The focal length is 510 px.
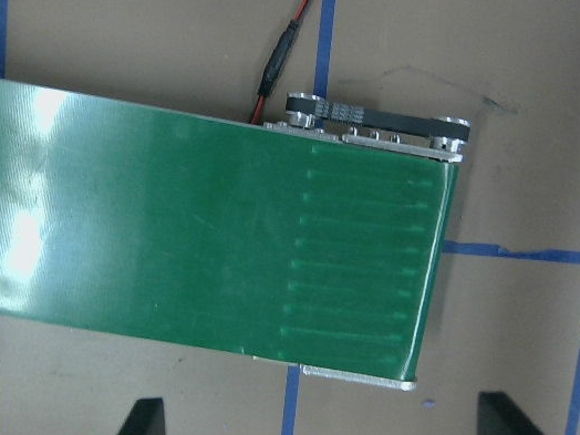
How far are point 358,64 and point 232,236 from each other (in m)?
0.167

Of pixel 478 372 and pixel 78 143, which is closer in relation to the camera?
pixel 78 143

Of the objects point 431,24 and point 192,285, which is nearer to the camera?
point 192,285

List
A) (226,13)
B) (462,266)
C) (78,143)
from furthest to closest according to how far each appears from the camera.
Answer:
1. (462,266)
2. (226,13)
3. (78,143)

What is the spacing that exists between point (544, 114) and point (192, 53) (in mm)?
277

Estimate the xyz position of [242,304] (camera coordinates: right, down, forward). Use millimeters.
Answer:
(-31, 58, 341)

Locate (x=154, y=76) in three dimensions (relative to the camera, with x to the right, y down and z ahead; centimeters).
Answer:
(-10.3, -10.7, 38.5)

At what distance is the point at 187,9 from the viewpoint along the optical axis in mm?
380

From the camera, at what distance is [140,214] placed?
1.089 ft

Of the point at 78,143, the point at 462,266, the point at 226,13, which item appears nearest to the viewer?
the point at 78,143

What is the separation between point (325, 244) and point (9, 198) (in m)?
0.208

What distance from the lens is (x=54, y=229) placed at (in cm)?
33.2

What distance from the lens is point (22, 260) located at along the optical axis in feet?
1.094

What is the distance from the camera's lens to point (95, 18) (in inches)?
14.89

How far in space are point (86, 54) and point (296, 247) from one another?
0.709ft

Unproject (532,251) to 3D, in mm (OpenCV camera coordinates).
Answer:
(197, 28, 418)

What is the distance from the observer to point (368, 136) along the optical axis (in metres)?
0.339

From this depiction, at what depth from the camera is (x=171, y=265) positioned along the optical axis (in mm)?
337

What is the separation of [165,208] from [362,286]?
13.9cm

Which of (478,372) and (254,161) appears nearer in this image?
(254,161)

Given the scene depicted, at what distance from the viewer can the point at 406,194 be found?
33.3 cm

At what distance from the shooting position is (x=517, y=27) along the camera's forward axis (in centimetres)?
39.3

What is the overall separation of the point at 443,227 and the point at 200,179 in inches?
6.38
